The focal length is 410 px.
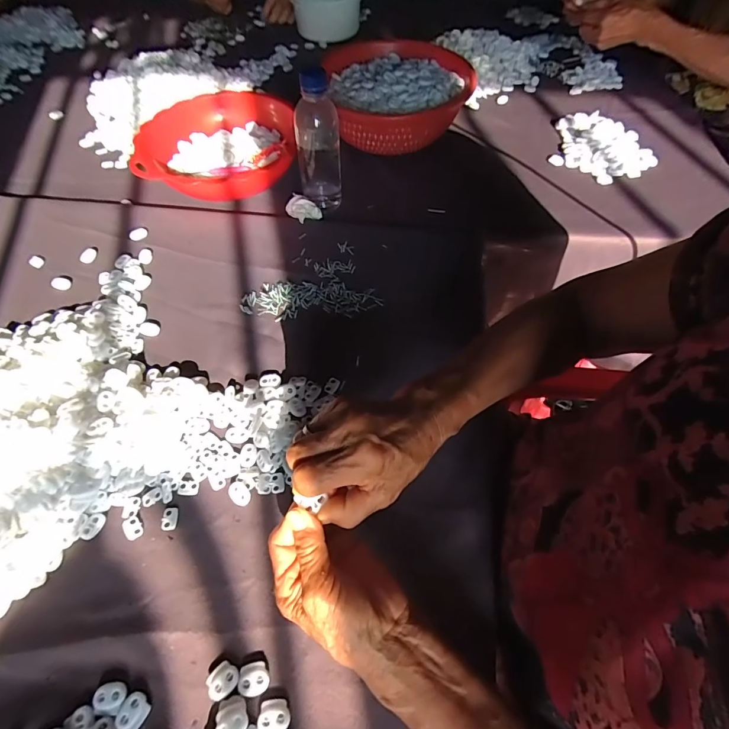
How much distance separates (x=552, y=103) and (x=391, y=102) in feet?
1.203

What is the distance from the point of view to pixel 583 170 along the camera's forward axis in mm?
657

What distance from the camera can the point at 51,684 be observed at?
0.299 m

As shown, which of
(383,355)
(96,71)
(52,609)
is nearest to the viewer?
(52,609)

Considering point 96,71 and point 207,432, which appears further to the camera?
point 96,71

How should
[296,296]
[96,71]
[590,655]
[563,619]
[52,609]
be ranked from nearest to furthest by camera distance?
1. [590,655]
2. [563,619]
3. [52,609]
4. [296,296]
5. [96,71]

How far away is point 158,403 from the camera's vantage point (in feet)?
1.327

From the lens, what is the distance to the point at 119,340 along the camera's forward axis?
0.460 m

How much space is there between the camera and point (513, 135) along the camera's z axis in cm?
71.0

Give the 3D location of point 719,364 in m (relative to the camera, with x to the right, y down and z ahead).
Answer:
(0.176, 0.000, 0.201)

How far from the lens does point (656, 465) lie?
21.0 cm

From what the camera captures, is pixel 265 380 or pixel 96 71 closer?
pixel 265 380

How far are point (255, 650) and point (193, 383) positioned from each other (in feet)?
0.811

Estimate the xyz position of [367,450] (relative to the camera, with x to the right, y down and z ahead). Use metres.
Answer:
(0.002, 0.053, 0.250)

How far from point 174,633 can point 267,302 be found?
0.337 m

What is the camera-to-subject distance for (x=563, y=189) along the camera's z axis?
2.097 ft

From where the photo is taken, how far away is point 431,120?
589 mm

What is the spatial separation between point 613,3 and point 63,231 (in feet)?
3.143

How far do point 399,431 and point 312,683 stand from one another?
0.202m

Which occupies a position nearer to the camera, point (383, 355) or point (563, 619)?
point (563, 619)

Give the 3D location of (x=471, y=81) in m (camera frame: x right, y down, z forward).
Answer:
(0.170, -0.450, 0.646)

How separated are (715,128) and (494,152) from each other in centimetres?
40.7

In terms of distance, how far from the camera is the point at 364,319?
0.481m
